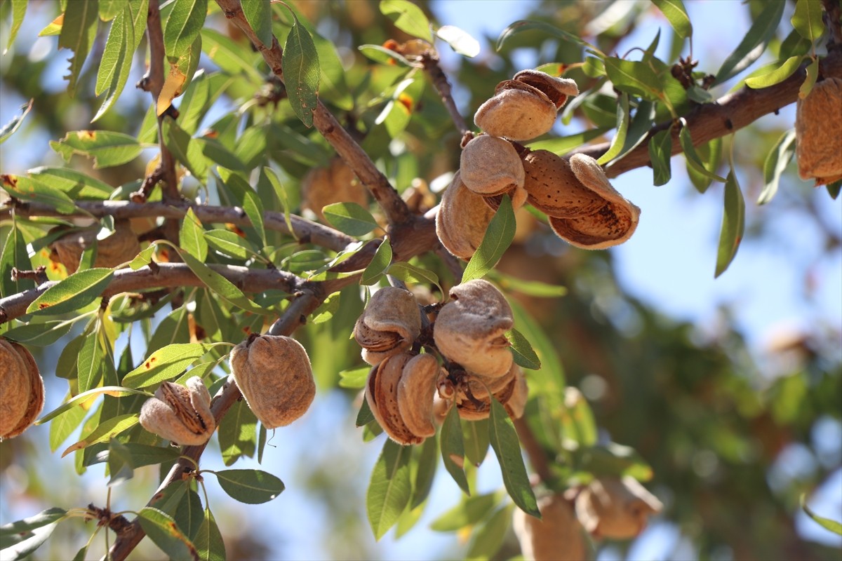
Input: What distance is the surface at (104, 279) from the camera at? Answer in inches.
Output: About 20.8 inches.
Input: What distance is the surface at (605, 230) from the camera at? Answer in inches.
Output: About 20.2 inches.
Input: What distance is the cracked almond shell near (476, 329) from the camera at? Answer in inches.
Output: About 18.5 inches.
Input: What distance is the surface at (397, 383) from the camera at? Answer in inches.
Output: About 18.8 inches.
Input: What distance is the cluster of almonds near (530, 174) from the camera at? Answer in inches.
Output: About 20.1 inches.
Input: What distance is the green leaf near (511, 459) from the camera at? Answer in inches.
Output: About 20.5 inches.
